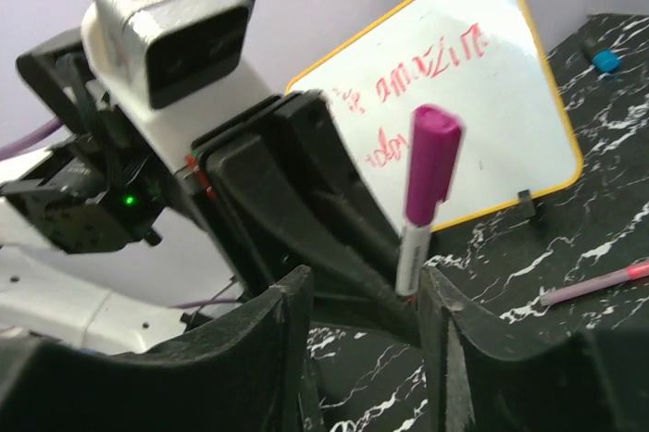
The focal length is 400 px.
### Would you say the magenta cap @ (437, 129) or the whiteboard is farther from the camera?
the whiteboard

### Need depth of the small blue cap @ (605, 60) from the camera.
57 cm

